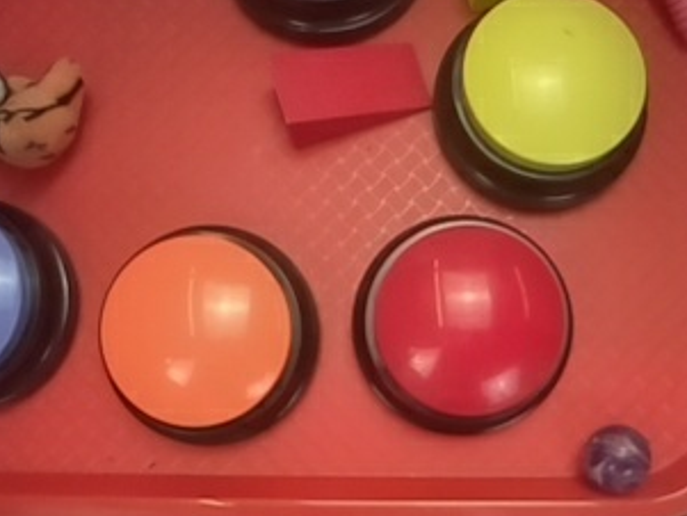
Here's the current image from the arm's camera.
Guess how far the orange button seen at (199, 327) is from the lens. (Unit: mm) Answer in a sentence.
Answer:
From where the picture was taken, the orange button seen at (199, 327) is about 273 millimetres away.
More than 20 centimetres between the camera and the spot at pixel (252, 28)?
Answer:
yes
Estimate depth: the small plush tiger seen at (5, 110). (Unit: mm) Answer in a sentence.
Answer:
The camera sees the small plush tiger seen at (5, 110) at a depth of 301 millimetres.
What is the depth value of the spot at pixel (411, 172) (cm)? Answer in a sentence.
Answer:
The distance between the lens and the spot at pixel (411, 172) is 31.2 centimetres.
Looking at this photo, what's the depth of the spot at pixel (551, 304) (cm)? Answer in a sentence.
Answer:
From the viewpoint of this photo, the spot at pixel (551, 304) is 27.9 centimetres away.
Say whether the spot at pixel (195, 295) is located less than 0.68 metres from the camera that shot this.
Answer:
yes
